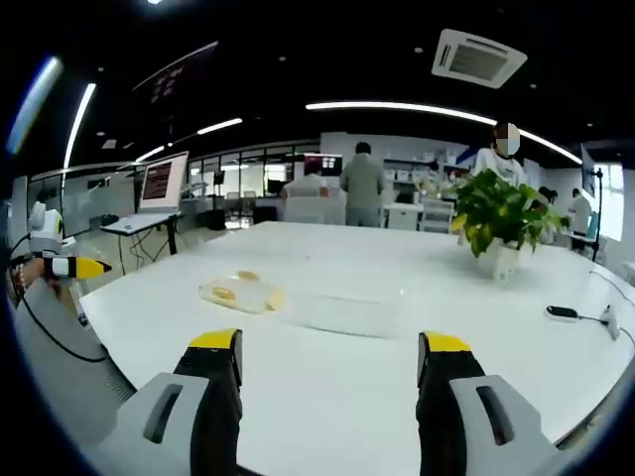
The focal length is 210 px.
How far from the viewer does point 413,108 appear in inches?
123.69

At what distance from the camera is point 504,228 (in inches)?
16.34

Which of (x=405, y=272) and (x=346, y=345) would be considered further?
(x=405, y=272)

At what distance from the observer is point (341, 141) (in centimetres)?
517.9

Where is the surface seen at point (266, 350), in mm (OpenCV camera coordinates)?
(-86, 157, 265)

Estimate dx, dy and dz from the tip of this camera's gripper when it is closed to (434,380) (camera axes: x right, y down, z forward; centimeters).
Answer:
(3.2, 0.0, -6.5)

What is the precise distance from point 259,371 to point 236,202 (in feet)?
17.810

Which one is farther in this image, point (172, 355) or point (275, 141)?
point (275, 141)

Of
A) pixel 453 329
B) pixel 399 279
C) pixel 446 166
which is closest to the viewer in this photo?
pixel 453 329

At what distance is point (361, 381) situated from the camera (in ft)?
0.706

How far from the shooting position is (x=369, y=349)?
27.4 centimetres

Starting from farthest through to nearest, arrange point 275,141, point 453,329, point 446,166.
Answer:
point 275,141
point 446,166
point 453,329

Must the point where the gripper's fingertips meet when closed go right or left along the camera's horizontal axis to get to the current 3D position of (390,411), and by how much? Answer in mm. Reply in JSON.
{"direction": "right", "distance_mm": 59}

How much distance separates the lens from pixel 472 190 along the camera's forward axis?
48.6 centimetres

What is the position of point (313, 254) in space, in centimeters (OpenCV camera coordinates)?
(-4.5, 4.3, 70.5)

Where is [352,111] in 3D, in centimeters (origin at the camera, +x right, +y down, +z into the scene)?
(65.9, -325.4, 452.4)

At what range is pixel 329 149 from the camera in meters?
5.291

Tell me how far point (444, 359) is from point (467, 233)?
547 millimetres

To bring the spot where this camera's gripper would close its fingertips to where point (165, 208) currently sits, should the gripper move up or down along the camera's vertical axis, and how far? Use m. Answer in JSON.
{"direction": "up", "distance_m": 0.186}

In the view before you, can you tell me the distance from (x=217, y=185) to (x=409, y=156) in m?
5.090

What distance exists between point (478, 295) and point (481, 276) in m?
0.145

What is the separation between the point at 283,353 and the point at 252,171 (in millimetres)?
5951

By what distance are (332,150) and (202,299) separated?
5.559 metres

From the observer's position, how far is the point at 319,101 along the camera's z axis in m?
3.488

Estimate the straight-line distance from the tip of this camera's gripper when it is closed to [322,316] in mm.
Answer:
243

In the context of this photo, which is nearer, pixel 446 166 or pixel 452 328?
pixel 452 328

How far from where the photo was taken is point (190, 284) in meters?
0.439
